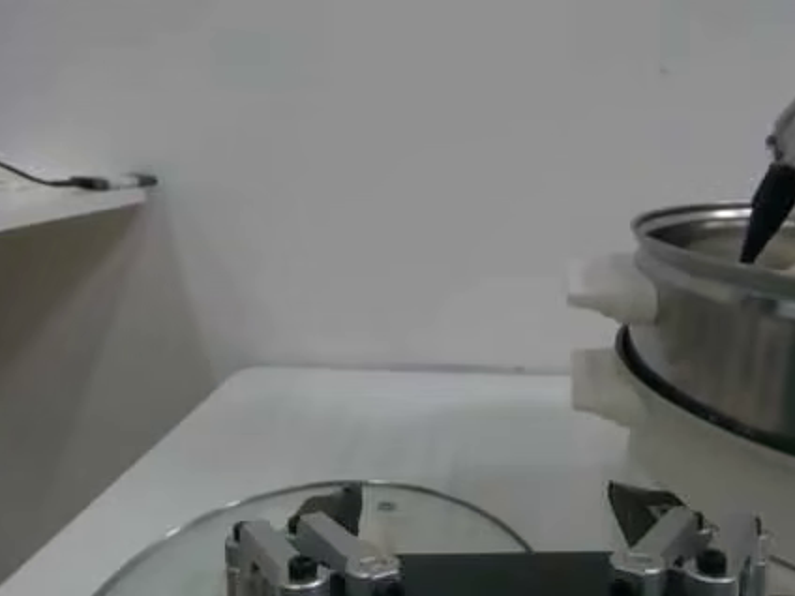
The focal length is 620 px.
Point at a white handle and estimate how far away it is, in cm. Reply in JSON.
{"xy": [610, 287], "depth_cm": 31.9}
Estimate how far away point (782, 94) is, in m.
0.59
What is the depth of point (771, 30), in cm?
57.7
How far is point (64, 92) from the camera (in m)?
0.67
